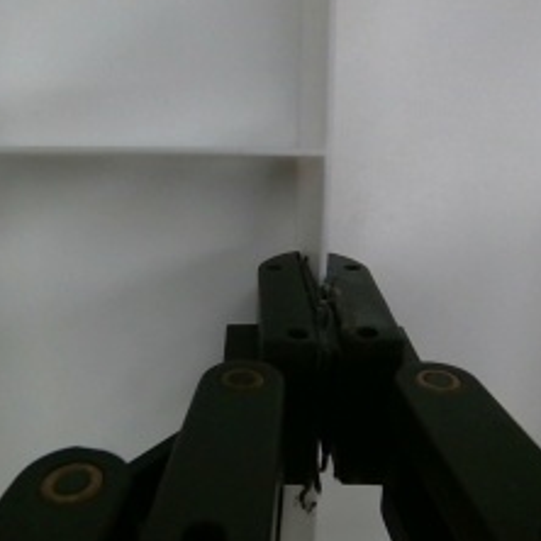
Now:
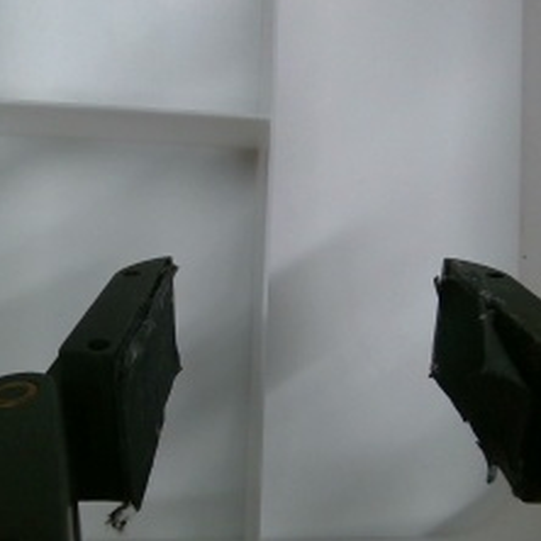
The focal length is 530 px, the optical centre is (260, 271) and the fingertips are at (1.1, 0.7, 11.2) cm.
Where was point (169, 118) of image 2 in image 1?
[185, 156]
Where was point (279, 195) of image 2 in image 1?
[334, 230]
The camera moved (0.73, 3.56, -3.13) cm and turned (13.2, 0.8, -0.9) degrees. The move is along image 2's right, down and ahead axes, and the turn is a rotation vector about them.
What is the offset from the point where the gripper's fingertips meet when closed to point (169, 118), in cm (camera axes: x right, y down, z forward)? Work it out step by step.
Same point in image 1: (185, 156)
Lens distortion: small
Without the rotation = (185, 156) rotated by (-13.2, -0.8, 0.9) degrees = (180, 279)
Parallax in y = 279 - 118 = 161 px
Pixels from centre = 279 - 271 = 8 px
Depth = (focal length * move down - pixels from centre * move ahead) / parallax = (530 * 3.56 - 8 * (-3.13)) / 161 = (1886.8 - (-25.04)) / 161 = 1911.84 / 161 = 11.9 cm
Right of the camera = (x - centre x) * depth / focal length = (169 - 260) * 11.9 / 530 = -2.0 cm
Down from the camera = (y - centre y) * depth / focal length = (118 - 271) * 11.9 / 530 = -3.4 cm
From the fingertips = (right, down, depth) - fingertips = (-2.0, -3.4, 11.9) - (1.1, 0.7, 11.2) = (-3.1, -4.1, 0.7) cm
Between the fingers? no
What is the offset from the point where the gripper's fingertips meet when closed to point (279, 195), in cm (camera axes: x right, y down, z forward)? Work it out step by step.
Same point in image 1: (334, 230)
Lens distortion: small
Without the rotation = (334, 230) rotated by (-13.2, -0.8, 0.9) degrees = (327, 354)
Parallax in y = 354 - 195 = 159 px
Pixels from centre = 354 - 271 = 83 px
Depth = (focal length * move down - pixels from centre * move ahead) / parallax = (530 * 3.56 - 83 * (-3.13)) / 159 = (1886.8 - (-259.79)) / 159 = 2146.59 / 159 = 13.5 cm
Right of the camera = (x - centre x) * depth / focal length = (279 - 260) * 13.5 / 530 = 0.5 cm
Down from the camera = (y - centre y) * depth / focal length = (195 - 271) * 13.5 / 530 = -1.9 cm
From the fingertips = (right, down, depth) - fingertips = (0.5, -1.9, 13.5) - (1.1, 0.7, 11.2) = (-0.6, -2.6, 2.3) cm
Between the fingers? no
